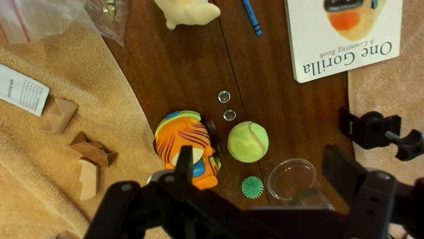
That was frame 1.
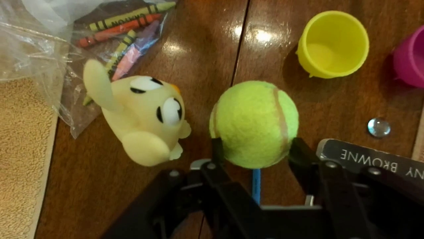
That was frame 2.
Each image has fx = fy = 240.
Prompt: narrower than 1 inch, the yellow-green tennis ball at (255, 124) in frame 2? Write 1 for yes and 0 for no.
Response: 0

